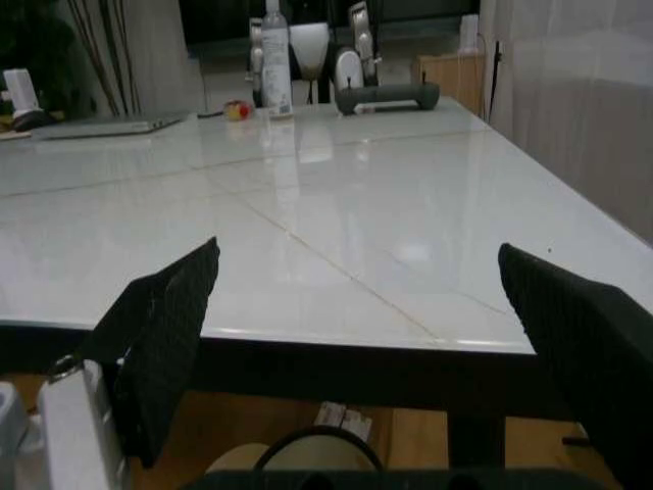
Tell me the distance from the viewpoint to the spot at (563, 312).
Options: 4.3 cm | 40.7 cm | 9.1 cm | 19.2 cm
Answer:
9.1 cm
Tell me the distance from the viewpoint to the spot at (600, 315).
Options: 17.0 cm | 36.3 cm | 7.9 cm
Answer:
7.9 cm
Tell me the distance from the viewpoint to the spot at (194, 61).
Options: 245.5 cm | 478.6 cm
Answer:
245.5 cm
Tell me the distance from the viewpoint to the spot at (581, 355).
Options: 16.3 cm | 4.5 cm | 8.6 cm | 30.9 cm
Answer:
8.6 cm
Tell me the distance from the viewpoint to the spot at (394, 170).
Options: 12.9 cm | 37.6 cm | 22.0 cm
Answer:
37.6 cm
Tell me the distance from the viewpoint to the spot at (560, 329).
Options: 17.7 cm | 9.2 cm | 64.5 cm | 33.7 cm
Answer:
9.2 cm
